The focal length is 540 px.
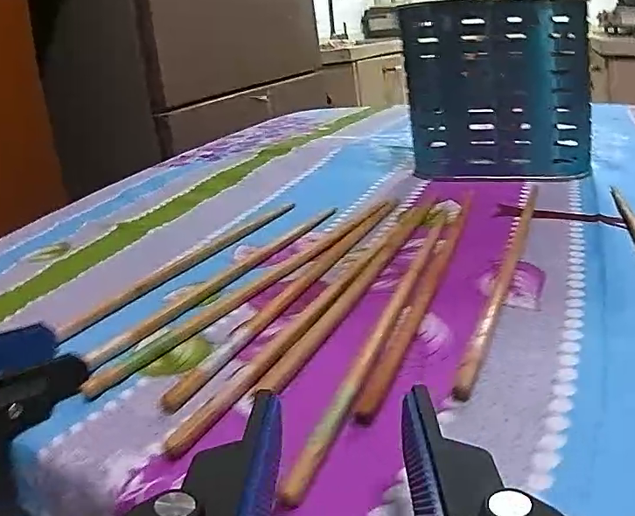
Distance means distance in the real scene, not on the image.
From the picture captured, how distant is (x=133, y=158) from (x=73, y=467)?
0.934 metres

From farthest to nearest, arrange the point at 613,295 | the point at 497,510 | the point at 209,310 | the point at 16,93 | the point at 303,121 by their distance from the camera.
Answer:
1. the point at 16,93
2. the point at 303,121
3. the point at 209,310
4. the point at 613,295
5. the point at 497,510

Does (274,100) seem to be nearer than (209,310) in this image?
No

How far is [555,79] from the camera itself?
13.97 inches

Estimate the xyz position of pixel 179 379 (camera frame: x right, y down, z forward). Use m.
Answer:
(-0.056, 0.049, 0.209)

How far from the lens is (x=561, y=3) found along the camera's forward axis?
1.087 ft

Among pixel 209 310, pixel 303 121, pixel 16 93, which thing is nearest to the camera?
pixel 209 310

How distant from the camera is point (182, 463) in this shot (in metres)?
0.162

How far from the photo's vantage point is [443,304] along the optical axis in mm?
237

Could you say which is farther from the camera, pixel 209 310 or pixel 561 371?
pixel 209 310

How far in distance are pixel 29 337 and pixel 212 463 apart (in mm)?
176

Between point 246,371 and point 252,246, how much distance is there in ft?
0.486

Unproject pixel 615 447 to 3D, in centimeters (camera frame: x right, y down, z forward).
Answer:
(8.9, 5.7, 13.7)

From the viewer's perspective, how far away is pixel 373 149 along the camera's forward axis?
1.731 feet

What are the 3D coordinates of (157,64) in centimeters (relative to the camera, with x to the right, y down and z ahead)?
(-28.5, -34.3, 88.7)

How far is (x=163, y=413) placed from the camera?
7.45 inches

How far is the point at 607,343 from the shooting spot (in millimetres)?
186

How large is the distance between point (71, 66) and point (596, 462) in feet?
3.800

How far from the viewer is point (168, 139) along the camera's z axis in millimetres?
941

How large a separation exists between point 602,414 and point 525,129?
277 millimetres

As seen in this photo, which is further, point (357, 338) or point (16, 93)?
point (16, 93)

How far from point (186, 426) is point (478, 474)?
0.384ft

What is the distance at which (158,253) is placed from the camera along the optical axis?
0.349 m
